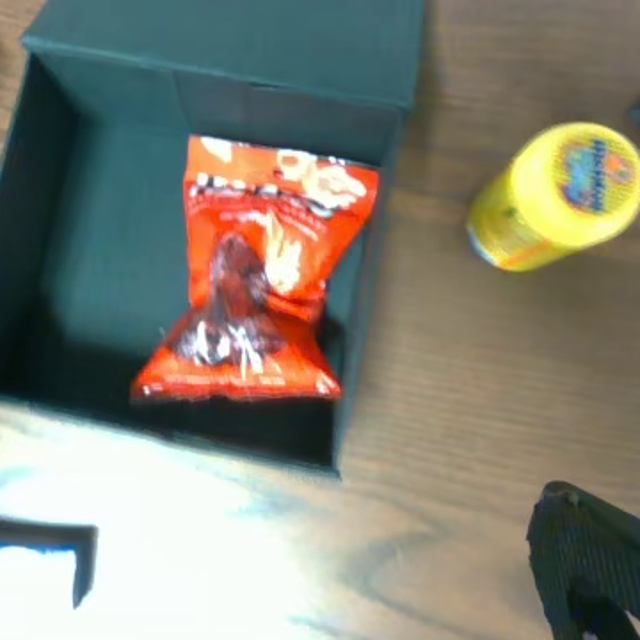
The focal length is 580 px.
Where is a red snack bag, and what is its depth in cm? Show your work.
Location: (278, 203)
Edges: (235, 396), (280, 151)
Apparent size = √((280 - 235)² + (396 - 151)²) = 249 px
Actual size ≈ 14.2 cm
Depth = focal length × actual size / apparent size = 580 × 14.2 / 249 = 33.1 cm
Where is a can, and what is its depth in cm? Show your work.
Location: (559, 205)
Edges: (533, 139), (577, 249)
Apparent size = √((577 - 533)² + (249 - 139)²) = 118 px
Actual size ≈ 5.5 cm
Depth = focal length × actual size / apparent size = 580 × 5.5 / 118 = 27.0 cm
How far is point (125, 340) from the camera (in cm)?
35.4
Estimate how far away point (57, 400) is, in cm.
35.2
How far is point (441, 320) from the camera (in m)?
0.345
